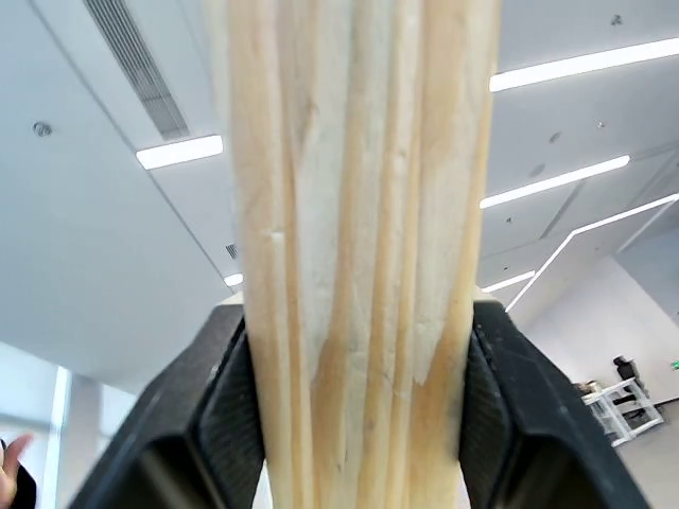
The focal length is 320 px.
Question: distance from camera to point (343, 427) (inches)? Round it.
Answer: ~3 inches

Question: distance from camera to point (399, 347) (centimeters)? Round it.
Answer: ~7 centimeters

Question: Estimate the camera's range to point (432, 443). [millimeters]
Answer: ~78 millimeters

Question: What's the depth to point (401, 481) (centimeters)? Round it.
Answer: ~8 centimeters

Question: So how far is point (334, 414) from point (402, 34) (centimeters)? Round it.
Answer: ~8 centimeters

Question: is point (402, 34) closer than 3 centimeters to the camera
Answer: no

